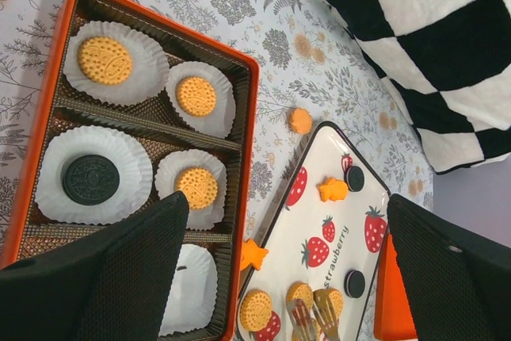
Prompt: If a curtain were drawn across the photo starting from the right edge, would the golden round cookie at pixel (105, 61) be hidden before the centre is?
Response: No

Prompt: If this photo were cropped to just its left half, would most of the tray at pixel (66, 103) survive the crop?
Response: Yes

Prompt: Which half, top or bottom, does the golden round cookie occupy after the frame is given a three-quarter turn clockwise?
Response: Bottom

